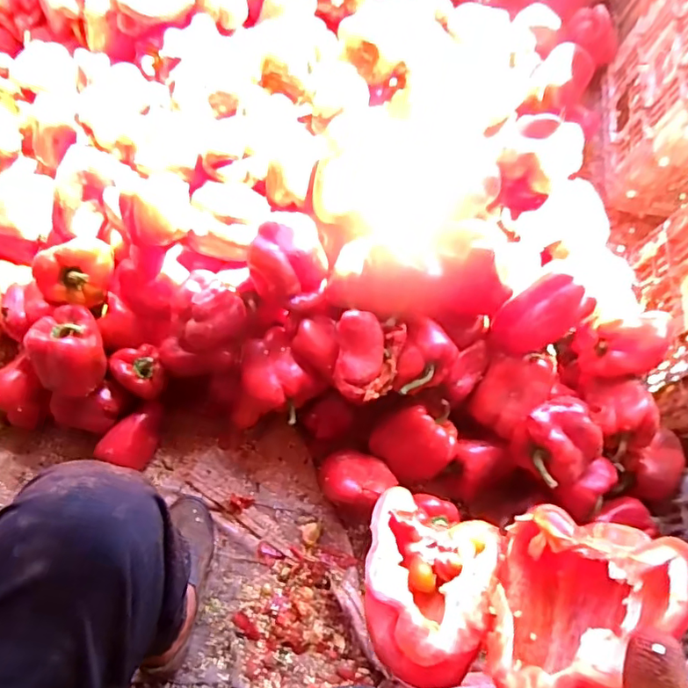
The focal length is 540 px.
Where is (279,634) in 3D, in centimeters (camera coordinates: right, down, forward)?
(-9.0, 40.8, 69.5)

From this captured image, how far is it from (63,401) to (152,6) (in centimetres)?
63.1

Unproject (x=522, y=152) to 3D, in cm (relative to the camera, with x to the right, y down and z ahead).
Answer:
(23.2, -25.1, 85.7)

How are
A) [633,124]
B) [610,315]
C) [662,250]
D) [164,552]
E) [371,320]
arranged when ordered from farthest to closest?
[633,124], [662,250], [610,315], [371,320], [164,552]

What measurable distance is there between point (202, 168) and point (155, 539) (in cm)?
55.8

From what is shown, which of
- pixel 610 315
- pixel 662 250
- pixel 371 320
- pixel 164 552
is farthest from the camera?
pixel 662 250

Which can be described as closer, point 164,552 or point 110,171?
point 164,552

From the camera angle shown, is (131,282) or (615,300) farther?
(615,300)

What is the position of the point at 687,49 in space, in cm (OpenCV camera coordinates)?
(51.7, -44.1, 104.7)

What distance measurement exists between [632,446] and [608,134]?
0.65 meters

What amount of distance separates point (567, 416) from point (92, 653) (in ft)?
2.09

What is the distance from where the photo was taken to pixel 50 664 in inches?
11.05

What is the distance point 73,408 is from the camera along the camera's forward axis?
27.57 inches

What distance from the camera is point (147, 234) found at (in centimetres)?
68.9

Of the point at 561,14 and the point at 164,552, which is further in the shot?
the point at 561,14

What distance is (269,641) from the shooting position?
2.275ft

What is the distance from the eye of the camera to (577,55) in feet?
3.59

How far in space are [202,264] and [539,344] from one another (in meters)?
0.48

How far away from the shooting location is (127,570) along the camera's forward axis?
1.039 feet

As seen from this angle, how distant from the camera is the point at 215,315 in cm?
67.5

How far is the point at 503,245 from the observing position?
0.88 metres

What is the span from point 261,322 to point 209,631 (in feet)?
1.45

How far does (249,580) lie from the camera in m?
0.73
